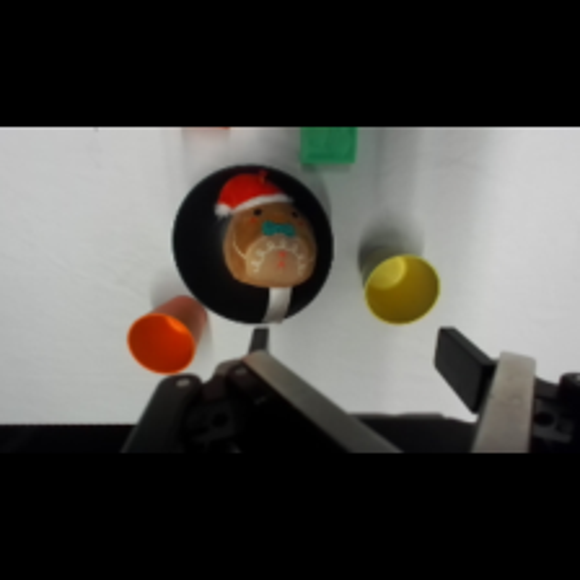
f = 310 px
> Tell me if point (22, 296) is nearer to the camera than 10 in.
No
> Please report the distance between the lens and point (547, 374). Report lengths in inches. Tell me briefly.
Point (547, 374) sits about 17.6 in away.
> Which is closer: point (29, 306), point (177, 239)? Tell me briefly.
That would be point (177, 239).
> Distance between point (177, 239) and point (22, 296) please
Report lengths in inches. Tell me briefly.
Best guess: 10.8 in.
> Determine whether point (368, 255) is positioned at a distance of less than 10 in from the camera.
No
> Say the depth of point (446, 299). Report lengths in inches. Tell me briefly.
Depth: 16.3 in.
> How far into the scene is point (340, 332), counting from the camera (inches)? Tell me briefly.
I'd say 17.2 in.
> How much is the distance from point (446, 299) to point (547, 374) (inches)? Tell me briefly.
7.7 in
